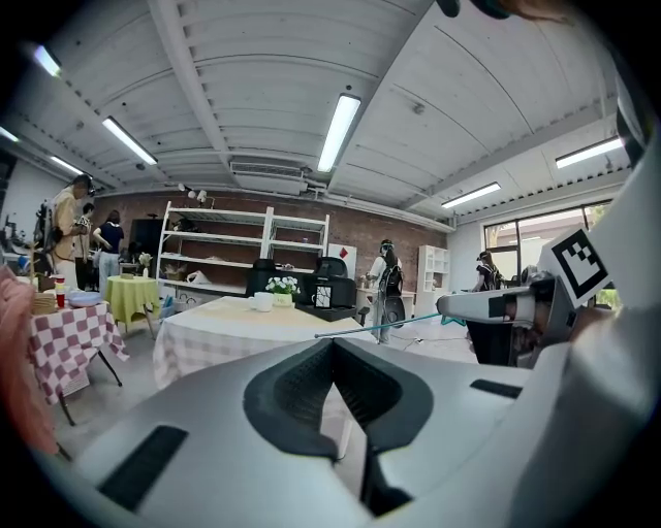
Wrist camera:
Which one is more in the foreground, the cup at <263, 300> or the spot at pixel <290, 329>? Reply in plain English. The spot at pixel <290, 329> is nearer the lens.
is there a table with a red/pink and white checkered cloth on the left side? Yes, there's a checkered tablecloth on the left.
Is it the case that the spot at pixel <206, 238> lies farther from the camera than the spot at pixel <370, 241>? no
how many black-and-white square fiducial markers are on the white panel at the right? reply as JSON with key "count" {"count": 1}
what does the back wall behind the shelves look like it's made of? Brick
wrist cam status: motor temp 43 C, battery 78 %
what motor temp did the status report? 43 C
Okay, the spot at pixel <313, 261> versus the spot at pixel <388, 130>: which one's closer to the camera? Reply in plain English. The spot at pixel <388, 130> is closer.
